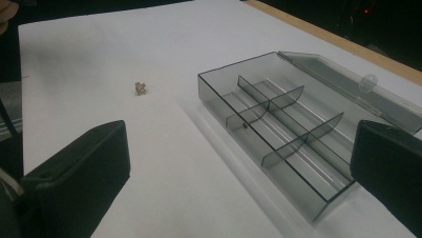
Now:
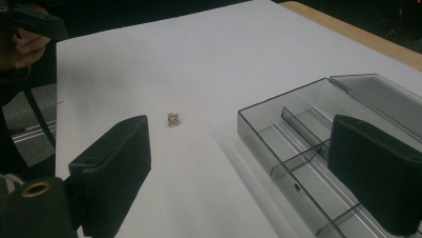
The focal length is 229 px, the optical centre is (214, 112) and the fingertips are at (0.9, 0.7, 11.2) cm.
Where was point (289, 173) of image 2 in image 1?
[239, 117]
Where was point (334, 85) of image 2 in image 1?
[281, 58]
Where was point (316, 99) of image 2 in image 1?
[268, 71]
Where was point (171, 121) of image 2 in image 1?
[138, 90]
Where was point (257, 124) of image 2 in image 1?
[216, 87]
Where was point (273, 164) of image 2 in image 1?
[228, 114]
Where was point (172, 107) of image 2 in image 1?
[139, 80]
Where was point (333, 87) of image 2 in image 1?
[280, 60]
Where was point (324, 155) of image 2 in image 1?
[274, 113]
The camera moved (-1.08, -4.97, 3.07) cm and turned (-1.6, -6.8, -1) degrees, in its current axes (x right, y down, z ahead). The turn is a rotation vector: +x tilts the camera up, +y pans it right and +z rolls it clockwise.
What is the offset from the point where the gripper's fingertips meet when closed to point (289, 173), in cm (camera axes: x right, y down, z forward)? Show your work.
Match in image 1: (239, 117)
Lens distortion: small
With the camera's turn undone = (239, 117) rotated by (1.6, 6.8, 1) degrees = (267, 111)
Parallax in y = 111 − 173 = -62 px
Pixels from centre = 111 − 112 = -1 px
Depth = (focal length × move down − pixels from centre × move ahead) ÷ parallax = (229 × (-4.97) − (-1) × 3.07) ÷ (-62) = (-1138.13 − (-3.07)) ÷ (-62) = -1135.06 ÷ (-62) = 18.3 cm
Right of the camera = (x − centre x) × depth ÷ focal length = (289 − 214) × 18.3 ÷ 229 = 6.0 cm
Down from the camera = (y − centre y) × depth ÷ focal length = (173 − 112) × 18.3 ÷ 229 = 4.9 cm
From the fingertips = (right, down, depth) − fingertips = (6.0, 4.9, 18.3) − (0.9, 0.7, 11.2) = (5.1, 4.2, 7.1) cm
If I closed now, would that point be between the fingertips? no
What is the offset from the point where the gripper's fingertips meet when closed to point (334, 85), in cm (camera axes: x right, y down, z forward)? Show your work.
Match in image 1: (281, 58)
Lens distortion: small
With the camera's turn undone = (281, 58) rotated by (1.6, 6.8, 1) degrees = (313, 50)
Parallax in y = 50 − 85 = -35 px
Pixels from centre = 50 − 112 = -62 px
Depth = (focal length × move down − pixels from centre × move ahead) ÷ parallax = (229 × (-4.97) − (-62) × 3.07) ÷ (-35) = (-1138.13 − (-190.34)) ÷ (-35) = -947.79 ÷ (-35) = 27.1 cm
Right of the camera = (x − centre x) × depth ÷ focal length = (334 − 214) × 27.1 ÷ 229 = 14.2 cm
Down from the camera = (y − centre y) × depth ÷ focal length = (85 − 112) × 27.1 ÷ 229 = -3.2 cm
From the fingertips = (right, down, depth) − fingertips = (14.2, -3.2, 27.1) − (0.9, 0.7, 11.2) = (13.3, -3.9, 15.9) cm
If I closed now, would that point be between the fingertips? no
